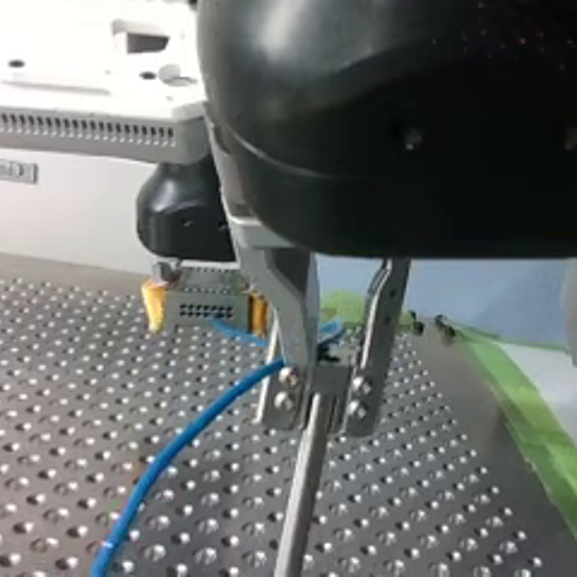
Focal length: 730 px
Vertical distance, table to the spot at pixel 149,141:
156 mm
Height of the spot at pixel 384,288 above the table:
145 mm
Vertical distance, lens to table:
193 mm
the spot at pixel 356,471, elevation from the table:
0 mm
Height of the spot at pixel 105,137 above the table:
154 mm
